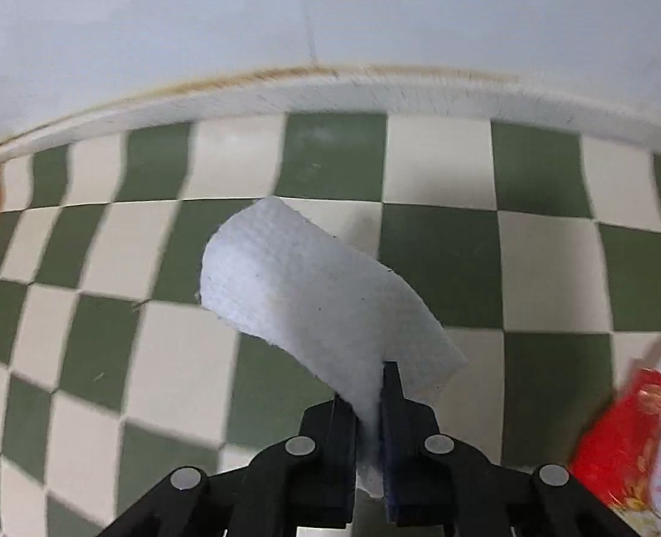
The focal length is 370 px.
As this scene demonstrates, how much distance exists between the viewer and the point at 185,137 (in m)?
0.344

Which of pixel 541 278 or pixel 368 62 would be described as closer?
pixel 541 278

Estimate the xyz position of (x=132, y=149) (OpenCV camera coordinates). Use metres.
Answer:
(-0.220, -0.131, 0.352)

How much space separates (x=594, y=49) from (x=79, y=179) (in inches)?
21.84

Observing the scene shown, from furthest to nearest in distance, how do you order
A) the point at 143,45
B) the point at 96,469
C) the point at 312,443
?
1. the point at 143,45
2. the point at 96,469
3. the point at 312,443

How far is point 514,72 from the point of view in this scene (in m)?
0.282

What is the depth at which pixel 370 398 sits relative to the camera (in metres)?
0.107

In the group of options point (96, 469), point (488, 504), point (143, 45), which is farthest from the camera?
point (143, 45)

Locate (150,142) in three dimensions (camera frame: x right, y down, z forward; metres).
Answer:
(-0.197, -0.135, 0.351)

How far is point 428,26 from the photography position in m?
0.260

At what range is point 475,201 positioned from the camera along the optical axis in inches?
10.62

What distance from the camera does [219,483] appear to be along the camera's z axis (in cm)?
7.3

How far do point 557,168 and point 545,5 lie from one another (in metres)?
0.149

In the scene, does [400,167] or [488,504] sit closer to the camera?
[488,504]

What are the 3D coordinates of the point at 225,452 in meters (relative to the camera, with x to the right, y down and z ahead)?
(-0.071, 0.119, 0.213)

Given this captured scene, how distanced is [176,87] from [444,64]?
270mm

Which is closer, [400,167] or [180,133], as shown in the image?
[400,167]

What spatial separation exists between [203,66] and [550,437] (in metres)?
0.429

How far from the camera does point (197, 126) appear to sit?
0.347 m

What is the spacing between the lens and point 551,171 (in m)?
0.274

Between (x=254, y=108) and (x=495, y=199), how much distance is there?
0.242 m

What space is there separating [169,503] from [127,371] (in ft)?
0.731

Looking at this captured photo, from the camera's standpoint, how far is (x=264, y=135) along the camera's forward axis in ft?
1.072
